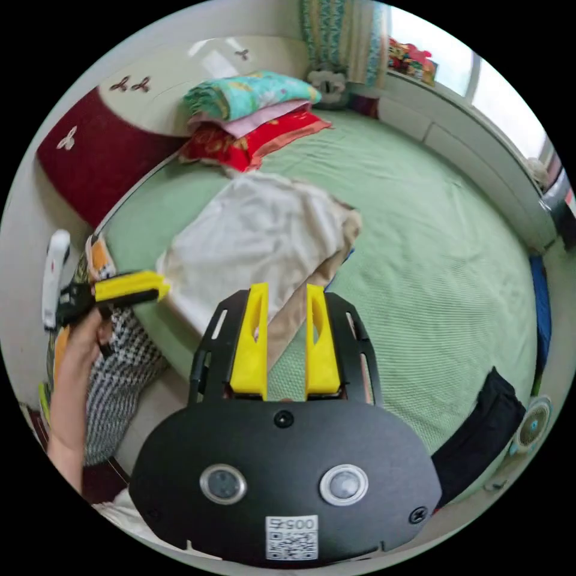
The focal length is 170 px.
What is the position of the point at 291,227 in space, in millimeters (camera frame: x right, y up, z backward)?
(1, 108, -269)

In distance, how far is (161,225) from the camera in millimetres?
397

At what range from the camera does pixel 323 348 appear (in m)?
0.075

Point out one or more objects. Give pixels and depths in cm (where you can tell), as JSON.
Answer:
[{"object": "black garment", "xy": [480, 432]}, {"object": "small fan", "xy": [531, 423]}, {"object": "shirt", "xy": [252, 240], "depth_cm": 26.6}]

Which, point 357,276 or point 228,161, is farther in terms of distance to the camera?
point 228,161

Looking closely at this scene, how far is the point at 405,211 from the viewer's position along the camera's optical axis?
0.394 meters

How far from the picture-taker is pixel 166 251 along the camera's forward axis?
0.974 feet

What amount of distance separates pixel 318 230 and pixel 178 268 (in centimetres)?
26.0

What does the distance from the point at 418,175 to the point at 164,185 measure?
1.031 metres

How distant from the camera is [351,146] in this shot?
20.81 inches

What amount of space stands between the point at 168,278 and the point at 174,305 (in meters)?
0.053

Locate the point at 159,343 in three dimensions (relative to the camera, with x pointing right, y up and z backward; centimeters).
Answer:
(-31.9, -12.4, -32.1)

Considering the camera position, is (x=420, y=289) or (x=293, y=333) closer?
(x=293, y=333)

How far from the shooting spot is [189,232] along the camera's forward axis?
0.289m

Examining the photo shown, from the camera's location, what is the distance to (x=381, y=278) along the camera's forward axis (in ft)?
1.077

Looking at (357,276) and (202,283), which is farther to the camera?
(357,276)

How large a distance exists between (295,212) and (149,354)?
0.755 metres

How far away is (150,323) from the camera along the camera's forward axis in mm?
326
